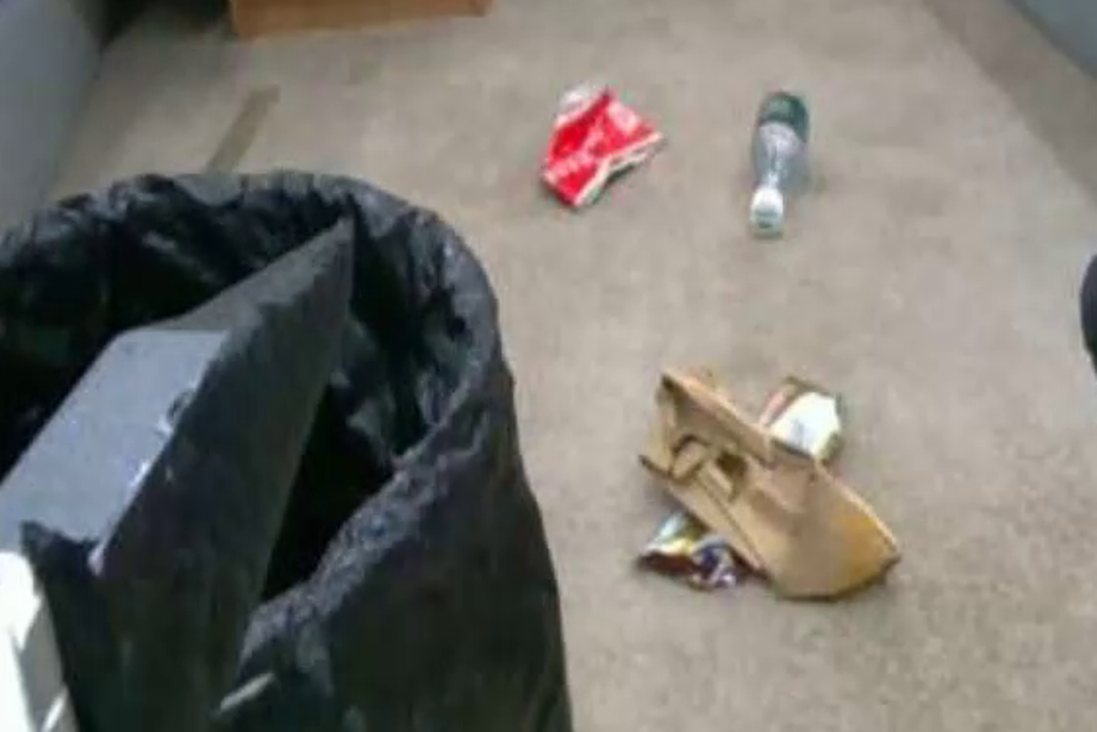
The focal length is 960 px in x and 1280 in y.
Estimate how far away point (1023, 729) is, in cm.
53.9
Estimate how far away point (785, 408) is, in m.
0.75
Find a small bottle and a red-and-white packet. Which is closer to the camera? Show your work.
Small bottle: pixel (781, 133), depth ≈ 99.7 cm
Red-and-white packet: pixel (606, 139), depth ≈ 109.8 cm
Depths: 99.7 < 109.8
Answer: small bottle
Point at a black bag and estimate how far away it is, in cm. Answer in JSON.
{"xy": [313, 641], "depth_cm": 24.0}
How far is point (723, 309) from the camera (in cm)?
87.2
